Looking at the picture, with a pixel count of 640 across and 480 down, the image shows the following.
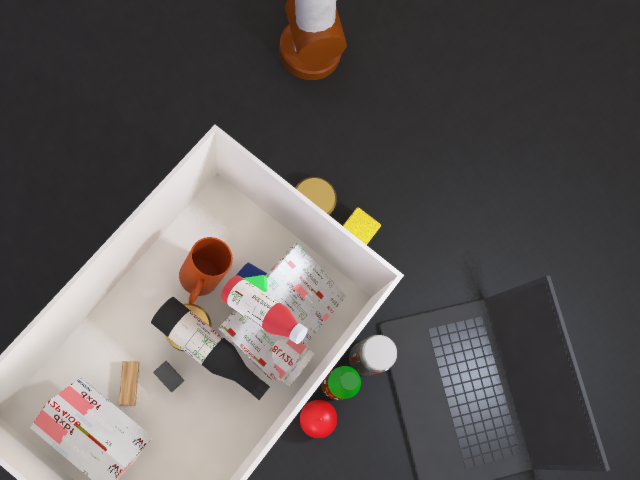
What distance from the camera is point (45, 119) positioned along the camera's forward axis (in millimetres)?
1377

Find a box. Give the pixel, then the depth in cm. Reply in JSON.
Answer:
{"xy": [91, 431], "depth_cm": 115.5}

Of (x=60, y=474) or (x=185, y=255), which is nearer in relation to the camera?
(x=60, y=474)

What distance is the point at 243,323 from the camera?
1.221m

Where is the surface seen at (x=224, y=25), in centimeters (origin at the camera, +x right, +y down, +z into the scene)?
(-19.7, -44.3, 147.2)

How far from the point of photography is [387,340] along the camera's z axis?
122.0 centimetres

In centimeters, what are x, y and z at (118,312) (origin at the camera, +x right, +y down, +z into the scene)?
(-36.9, 13.3, 130.6)

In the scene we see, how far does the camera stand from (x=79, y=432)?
1144 mm

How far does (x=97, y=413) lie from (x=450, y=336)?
65.3cm

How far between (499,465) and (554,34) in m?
0.921

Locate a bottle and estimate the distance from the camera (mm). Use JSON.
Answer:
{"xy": [262, 309], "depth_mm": 1142}

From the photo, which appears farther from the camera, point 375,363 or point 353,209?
point 353,209

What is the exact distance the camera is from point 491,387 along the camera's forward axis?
135.0cm

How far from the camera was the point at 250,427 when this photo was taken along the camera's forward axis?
4.222ft

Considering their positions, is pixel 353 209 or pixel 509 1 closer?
pixel 353 209

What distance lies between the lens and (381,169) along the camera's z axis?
4.725 feet

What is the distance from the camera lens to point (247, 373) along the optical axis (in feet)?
4.021

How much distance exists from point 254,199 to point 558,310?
0.586m

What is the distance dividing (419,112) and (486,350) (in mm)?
503
